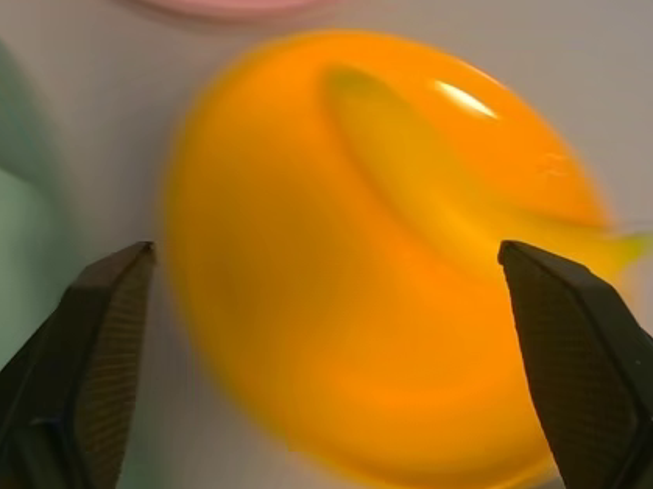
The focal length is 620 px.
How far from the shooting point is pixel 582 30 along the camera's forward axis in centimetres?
34.4

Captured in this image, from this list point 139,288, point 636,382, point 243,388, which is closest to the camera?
point 636,382

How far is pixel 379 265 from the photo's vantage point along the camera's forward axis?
0.248 metres

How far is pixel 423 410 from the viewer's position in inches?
9.13

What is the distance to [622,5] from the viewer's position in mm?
365

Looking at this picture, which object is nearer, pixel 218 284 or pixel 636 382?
pixel 636 382

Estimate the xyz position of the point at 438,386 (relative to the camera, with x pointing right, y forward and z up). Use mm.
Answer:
(42, 237, -54)

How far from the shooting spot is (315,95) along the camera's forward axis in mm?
267

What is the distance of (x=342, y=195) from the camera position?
25.5 cm

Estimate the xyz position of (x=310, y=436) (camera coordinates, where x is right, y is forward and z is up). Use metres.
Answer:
(-0.006, 0.215, -0.067)

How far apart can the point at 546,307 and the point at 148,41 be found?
0.682ft

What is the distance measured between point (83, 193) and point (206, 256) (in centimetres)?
5.1

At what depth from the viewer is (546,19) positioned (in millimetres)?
337

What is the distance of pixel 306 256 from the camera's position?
9.42 inches

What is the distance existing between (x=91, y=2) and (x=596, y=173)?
24.7 cm

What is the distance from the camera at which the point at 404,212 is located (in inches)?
10.29

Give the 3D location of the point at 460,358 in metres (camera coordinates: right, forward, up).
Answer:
(0.052, 0.244, -0.044)

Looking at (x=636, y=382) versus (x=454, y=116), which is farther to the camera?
(x=454, y=116)

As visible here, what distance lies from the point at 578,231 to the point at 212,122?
0.166 metres

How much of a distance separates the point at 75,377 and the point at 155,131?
0.556 feet

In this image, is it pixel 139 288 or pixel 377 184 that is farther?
pixel 377 184

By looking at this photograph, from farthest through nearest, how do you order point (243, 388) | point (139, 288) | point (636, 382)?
point (243, 388), point (139, 288), point (636, 382)

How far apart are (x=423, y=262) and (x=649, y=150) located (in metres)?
0.152
